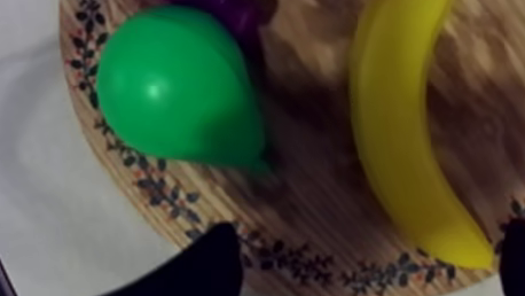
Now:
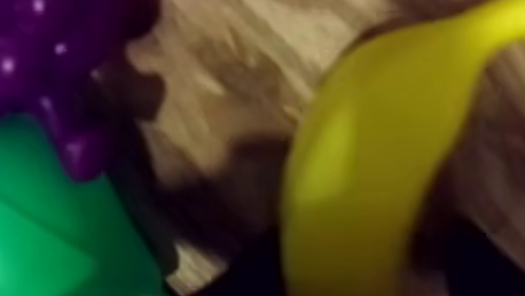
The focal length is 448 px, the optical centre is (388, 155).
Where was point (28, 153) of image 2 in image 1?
[204, 18]
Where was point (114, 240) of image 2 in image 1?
[248, 85]
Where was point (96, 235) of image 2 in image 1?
[242, 75]
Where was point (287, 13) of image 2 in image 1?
out of view
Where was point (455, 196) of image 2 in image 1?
[460, 67]
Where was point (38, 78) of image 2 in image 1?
out of view
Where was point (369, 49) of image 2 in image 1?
out of view
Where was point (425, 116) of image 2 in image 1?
out of view
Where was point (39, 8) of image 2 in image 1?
out of view
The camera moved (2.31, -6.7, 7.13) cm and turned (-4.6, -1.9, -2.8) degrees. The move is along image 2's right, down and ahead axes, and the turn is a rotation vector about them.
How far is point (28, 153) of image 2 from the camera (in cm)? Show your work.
In image 1: (204, 18)
Lens distortion: too large to triangulate
Depth by eye ~ 8.0 cm
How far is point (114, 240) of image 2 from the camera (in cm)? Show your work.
In image 1: (248, 85)
Lens distortion: too large to triangulate
Depth by eye ~ 10.0 cm
